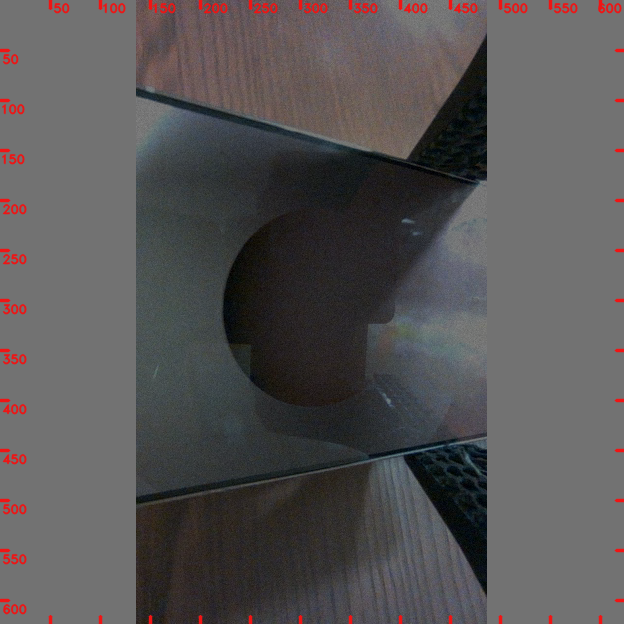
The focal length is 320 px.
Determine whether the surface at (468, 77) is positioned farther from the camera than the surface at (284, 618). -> no
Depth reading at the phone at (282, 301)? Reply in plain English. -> Its depth is about 7 cm.
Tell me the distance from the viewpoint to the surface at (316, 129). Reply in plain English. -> The surface at (316, 129) sits about 15 cm away.
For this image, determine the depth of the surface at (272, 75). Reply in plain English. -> 15 cm or so.
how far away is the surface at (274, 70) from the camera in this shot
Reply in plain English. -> Looks like 15 cm.
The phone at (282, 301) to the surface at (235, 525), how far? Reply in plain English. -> roughly 7 cm
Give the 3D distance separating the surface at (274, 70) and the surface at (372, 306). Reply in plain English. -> approx 14 cm
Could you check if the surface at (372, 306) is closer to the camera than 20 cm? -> yes
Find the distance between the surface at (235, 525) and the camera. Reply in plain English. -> Looks like 9 cm.
